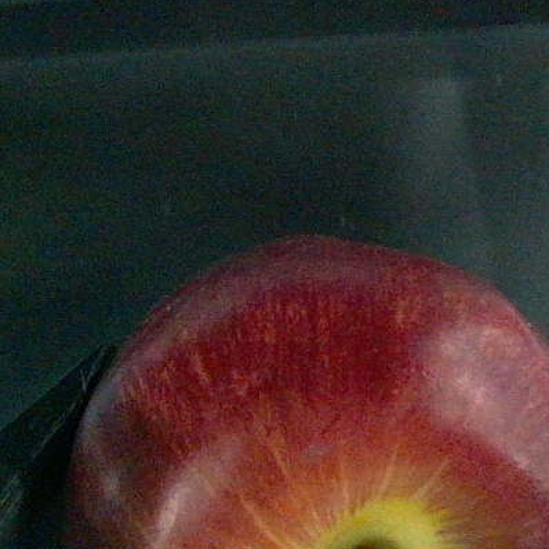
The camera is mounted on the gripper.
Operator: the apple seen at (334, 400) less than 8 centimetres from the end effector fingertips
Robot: yes
